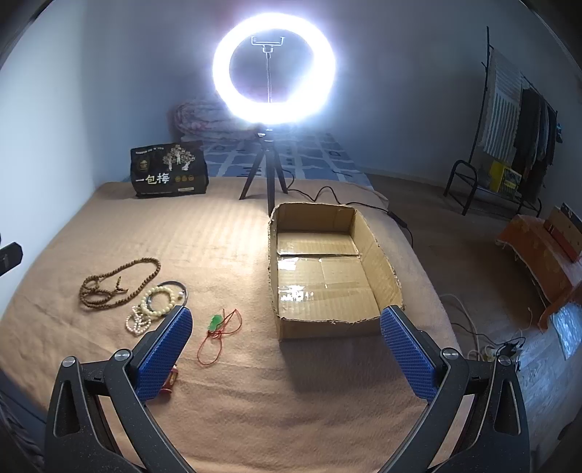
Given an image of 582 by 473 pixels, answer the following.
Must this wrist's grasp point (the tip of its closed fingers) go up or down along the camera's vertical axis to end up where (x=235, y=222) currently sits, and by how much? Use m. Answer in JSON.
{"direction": "up", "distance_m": 0.079}

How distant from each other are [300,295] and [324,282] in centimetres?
4.9

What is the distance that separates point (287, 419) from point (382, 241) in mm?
407

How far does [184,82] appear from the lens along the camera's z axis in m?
1.071

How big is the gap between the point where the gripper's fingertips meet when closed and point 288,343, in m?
0.176

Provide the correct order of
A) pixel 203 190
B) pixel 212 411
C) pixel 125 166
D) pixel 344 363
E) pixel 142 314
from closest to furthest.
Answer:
1. pixel 212 411
2. pixel 344 363
3. pixel 142 314
4. pixel 203 190
5. pixel 125 166

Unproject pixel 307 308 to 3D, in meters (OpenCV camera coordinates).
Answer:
(0.031, 0.096, 0.313)

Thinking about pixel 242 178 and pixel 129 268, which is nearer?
pixel 129 268

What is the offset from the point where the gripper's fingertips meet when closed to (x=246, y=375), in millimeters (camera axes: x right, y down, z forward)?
(-50, 126, 106)

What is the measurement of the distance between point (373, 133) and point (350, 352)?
5.797 ft

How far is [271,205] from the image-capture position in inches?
20.61

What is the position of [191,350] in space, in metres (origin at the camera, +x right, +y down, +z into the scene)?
(-0.125, 0.143, 0.252)

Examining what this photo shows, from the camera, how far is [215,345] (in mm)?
263

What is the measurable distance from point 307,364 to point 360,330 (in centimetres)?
8.0

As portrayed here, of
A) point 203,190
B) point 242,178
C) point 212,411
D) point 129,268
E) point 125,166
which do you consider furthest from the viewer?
point 125,166

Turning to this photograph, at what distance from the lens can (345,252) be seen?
1.362ft

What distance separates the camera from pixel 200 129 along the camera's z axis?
1.095 m

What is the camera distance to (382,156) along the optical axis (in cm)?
168.0

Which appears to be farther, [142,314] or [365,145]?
[365,145]

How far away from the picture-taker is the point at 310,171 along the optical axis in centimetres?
80.5

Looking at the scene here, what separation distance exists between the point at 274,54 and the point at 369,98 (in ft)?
4.679

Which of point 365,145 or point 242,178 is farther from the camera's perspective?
point 365,145

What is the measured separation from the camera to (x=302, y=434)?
18.0cm

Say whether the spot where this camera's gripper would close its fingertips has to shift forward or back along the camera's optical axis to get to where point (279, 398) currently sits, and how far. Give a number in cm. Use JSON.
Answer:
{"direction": "forward", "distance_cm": 8.6}

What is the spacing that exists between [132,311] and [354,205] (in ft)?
1.877

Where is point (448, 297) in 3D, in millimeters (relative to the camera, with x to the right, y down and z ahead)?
(679, 230, 736)

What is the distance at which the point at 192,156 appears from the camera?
548mm
